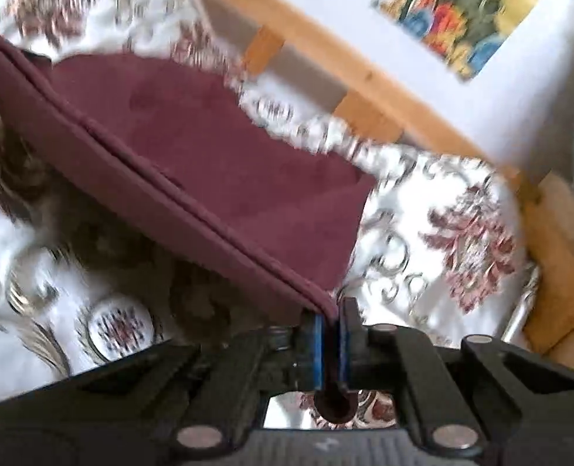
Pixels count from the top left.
Say the depth of the spot at [301, 131]. A rough figure will do. Use a full sentence. The spot at [301, 131] lies at roughly 64 centimeters from the camera.
Say the depth of the spot at [125, 403]. A rough figure will do. Use a full sentence. The spot at [125, 403] lies at roughly 7 centimeters from the camera.
Say the depth of the spot at [407, 251]. A rough figure will do. Use a full sentence. The spot at [407, 251] lies at roughly 49 centimeters from the camera.
Say the depth of the spot at [454, 41]. A rough figure will do. Use a full sentence. The spot at [454, 41] lies at roughly 68 centimeters from the camera.
Say the depth of the spot at [68, 349]. A rough figure will do. Use a full sentence. The spot at [68, 349] lies at roughly 24 centimeters from the camera.
